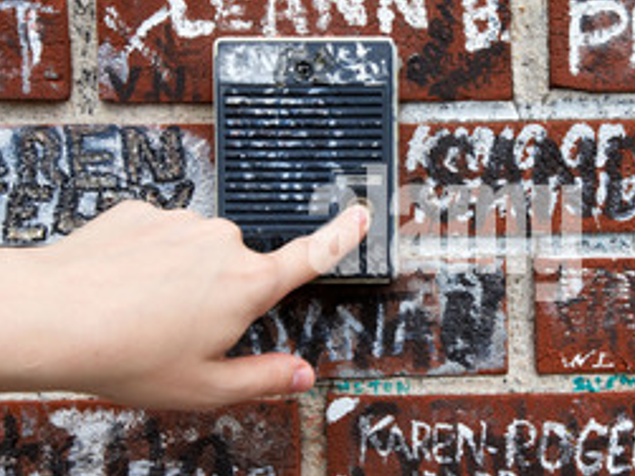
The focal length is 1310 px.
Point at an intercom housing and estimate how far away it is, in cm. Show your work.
Pixel: (309, 143)
Endpoints: (277, 39), (352, 282)
Apparent size = √((352 - 277)² + (282 - 39)²) = 254 px
Actual size ≈ 12.1 cm
Depth = focal length · actual size / apparent size = 1310 · 12.1 / 254 = 62.4 cm
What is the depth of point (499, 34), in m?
0.641
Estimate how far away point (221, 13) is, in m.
0.640
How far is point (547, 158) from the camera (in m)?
0.644
